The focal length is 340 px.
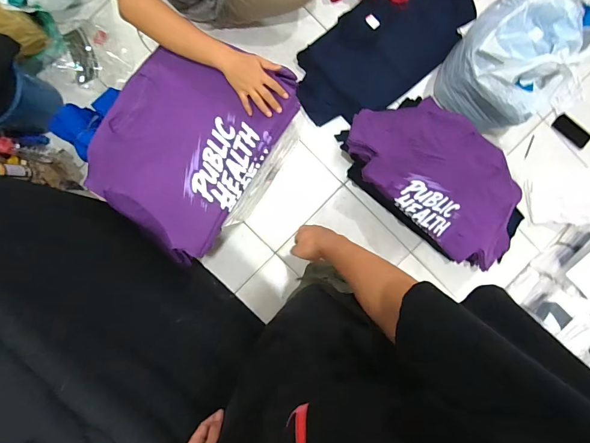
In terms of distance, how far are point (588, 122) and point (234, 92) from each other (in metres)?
1.363

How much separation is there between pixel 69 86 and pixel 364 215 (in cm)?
125.8

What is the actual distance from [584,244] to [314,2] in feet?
4.477

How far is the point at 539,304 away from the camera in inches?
44.25

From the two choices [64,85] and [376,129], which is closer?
[376,129]

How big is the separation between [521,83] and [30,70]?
5.579ft

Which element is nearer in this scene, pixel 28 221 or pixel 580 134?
pixel 28 221

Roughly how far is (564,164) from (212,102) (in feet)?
4.394

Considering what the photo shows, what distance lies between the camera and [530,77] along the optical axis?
943 millimetres

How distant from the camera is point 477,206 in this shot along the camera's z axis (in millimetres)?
1076

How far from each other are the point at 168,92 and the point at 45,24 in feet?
2.803

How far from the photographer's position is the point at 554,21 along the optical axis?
877 millimetres

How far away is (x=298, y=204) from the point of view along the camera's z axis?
1387mm

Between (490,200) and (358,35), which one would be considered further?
(358,35)

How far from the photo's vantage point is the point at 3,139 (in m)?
1.308

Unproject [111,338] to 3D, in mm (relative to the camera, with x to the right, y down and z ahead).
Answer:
(-421, 270, 857)

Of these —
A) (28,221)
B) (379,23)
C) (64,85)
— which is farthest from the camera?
(64,85)

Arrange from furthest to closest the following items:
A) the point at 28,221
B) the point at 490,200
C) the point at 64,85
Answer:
the point at 64,85
the point at 490,200
the point at 28,221

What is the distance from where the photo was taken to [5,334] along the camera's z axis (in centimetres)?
66.4

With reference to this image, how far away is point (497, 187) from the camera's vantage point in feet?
3.488

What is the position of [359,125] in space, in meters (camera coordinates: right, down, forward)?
(0.235, -0.345, 1.173)

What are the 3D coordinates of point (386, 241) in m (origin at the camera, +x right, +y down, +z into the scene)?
(0.368, 0.074, 1.314)

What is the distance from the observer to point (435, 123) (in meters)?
1.038
